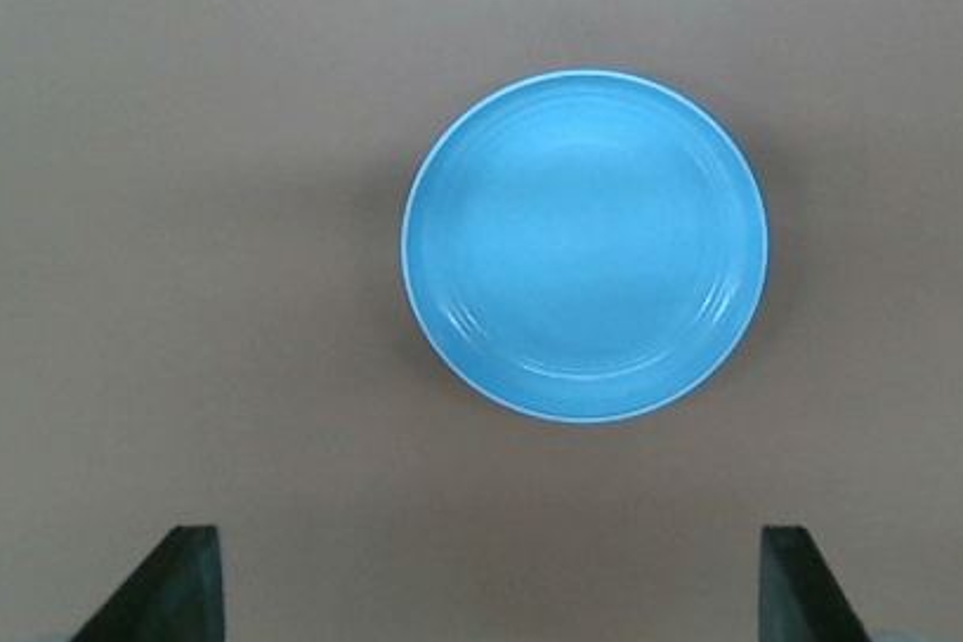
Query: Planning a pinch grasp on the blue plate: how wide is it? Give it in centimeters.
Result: 20 cm
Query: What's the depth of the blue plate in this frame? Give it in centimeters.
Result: 51 cm
